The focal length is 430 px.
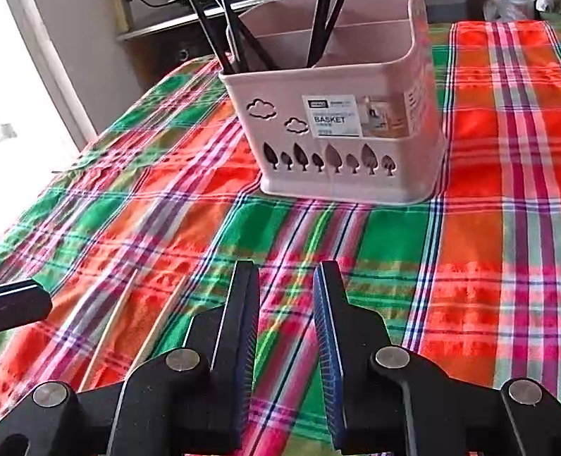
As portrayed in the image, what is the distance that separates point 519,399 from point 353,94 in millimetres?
230

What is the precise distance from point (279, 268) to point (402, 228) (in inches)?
3.47

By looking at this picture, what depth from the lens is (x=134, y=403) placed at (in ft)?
0.225

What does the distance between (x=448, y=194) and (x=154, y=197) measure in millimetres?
267

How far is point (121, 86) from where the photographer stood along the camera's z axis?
1.488 metres

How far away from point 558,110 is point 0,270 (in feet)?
1.890

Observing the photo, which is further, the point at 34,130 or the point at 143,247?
the point at 34,130

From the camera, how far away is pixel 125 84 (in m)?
1.505

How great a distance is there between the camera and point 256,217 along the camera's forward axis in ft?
1.125

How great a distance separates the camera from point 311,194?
34.5cm

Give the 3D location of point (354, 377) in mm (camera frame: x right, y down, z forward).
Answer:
(14, 29, 81)

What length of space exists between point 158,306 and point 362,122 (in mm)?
191

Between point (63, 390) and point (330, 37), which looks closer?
point (63, 390)

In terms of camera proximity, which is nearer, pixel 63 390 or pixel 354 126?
pixel 63 390

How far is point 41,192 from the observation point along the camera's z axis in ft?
1.648

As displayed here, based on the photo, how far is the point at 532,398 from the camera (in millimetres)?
67

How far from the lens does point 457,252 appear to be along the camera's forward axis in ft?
0.844

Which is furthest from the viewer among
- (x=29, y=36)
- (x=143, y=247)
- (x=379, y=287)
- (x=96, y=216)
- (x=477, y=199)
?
(x=29, y=36)

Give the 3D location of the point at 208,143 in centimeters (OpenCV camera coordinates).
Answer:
(-7.8, -9.1, 46.2)

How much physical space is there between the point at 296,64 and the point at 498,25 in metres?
0.384

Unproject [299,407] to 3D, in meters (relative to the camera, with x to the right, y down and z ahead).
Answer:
(0.010, 0.096, 0.216)

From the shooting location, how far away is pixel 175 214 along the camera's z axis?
37.9 centimetres

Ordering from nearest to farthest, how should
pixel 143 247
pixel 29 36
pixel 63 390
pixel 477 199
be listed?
pixel 63 390 < pixel 477 199 < pixel 143 247 < pixel 29 36
